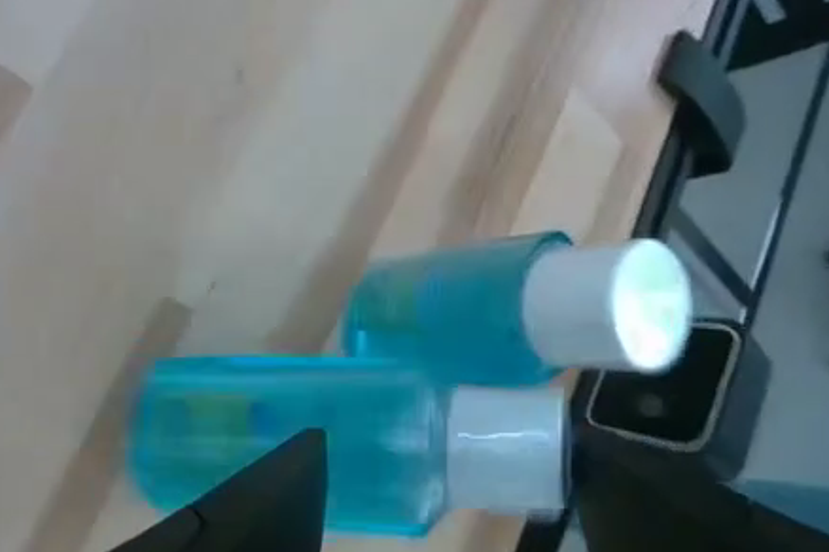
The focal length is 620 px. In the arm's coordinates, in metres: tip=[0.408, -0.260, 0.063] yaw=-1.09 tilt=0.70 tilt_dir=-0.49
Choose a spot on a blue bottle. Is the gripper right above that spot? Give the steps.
Blue bottle: at (222, 407)
Where the gripper would land: (446, 445)
Gap right in the image ≈ -0.028 m
Gap up in the image ≈ 0.005 m
Image right, in the arm's axes = (cos(yaw), sin(yaw)) = (cos(-1.09), sin(-1.09)) = (0.462, -0.887)
Image up, in the arm's axes = (-sin(yaw), cos(yaw)) = (0.887, 0.462)
Move = gap right × image right + gap up × image up = -0.028 × (0.462, -0.887) + 0.005 × (0.887, 0.462) = (-0.009, 0.027) m
Target = tip + move = (0.408, -0.260) + (-0.009, 0.027) = (0.399, -0.233) m
Length of the move = √((-0.009)² + 0.027²) = 0.028 m
Lined up (within 0.02 m)? 0.028 ≥ 0.02, so no
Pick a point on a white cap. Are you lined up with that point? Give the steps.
White cap: at (606, 293)
Where the gripper would land: (446, 445)
Gap right in the image ≈ 0.020 m
Gap up in the image ≈ 0.027 m
Image right, in the arm's axes = (cos(yaw), sin(yaw)) = (cos(-1.09), sin(-1.09)) = (0.462, -0.887)
Image up, in the arm's axes = (-sin(yaw), cos(yaw)) = (0.887, 0.462)
Move = gap right × image right + gap up × image up = 0.020 × (0.462, -0.887) + 0.027 × (0.887, 0.462) = (0.033, -0.005) m
Target = tip + move = (0.408, -0.260) + (0.033, -0.005) = (0.441, -0.265) m
Length of the move = √(0.033² + (-0.005)²) = 0.033 m
Lined up (within 0.02 m)? 0.033 ≥ 0.02, so no
